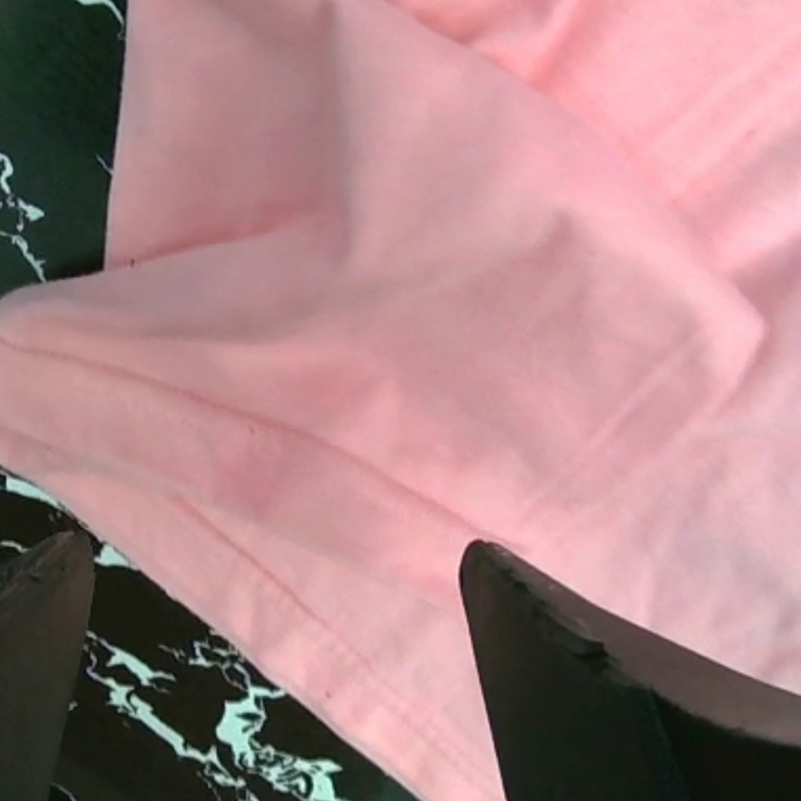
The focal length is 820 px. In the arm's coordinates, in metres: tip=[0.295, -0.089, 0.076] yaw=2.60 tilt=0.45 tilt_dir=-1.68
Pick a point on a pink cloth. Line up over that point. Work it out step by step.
Pink cloth: at (547, 247)
Going straight down, the gripper lands at: (322, 442)
Error right in the picture ~ 0.043 m
Error up in the picture ~ 0.051 m
Picture right, in the arm's axes = (cos(yaw), sin(yaw)) = (cos(2.60), sin(2.60)) = (-0.857, 0.516)
Picture up, in the arm's axes = (-sin(yaw), cos(yaw)) = (-0.516, -0.857)
Move = error right * picture right + error up * picture up = 0.043 * (-0.857, 0.516) + 0.051 * (-0.516, -0.857) = (-0.063, -0.022) m
Goal = tip + move = (0.295, -0.089) + (-0.063, -0.022) = (0.232, -0.111) m
Length of the move = sqrt((-0.063)**2 + (-0.022)**2) = 0.067 m
Lined up before moving (within 0.02 m)? 0.067 >= 0.02, so no
